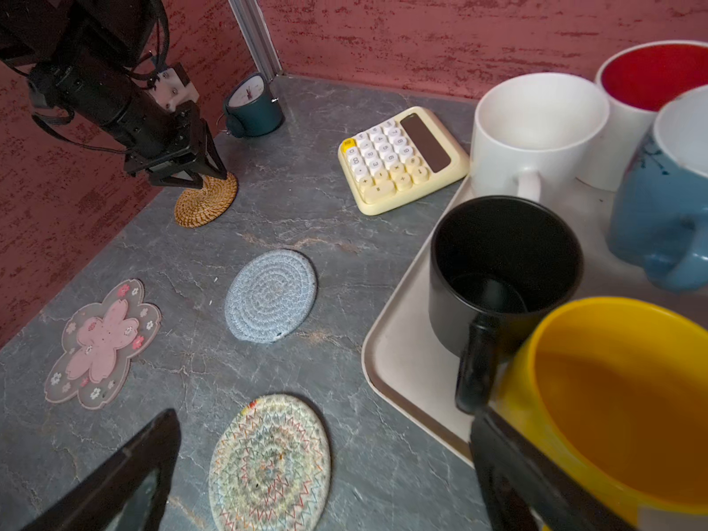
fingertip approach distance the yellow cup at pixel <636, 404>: 0.051 metres
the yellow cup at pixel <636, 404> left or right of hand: right
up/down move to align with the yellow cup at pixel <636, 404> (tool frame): 0.057 metres down
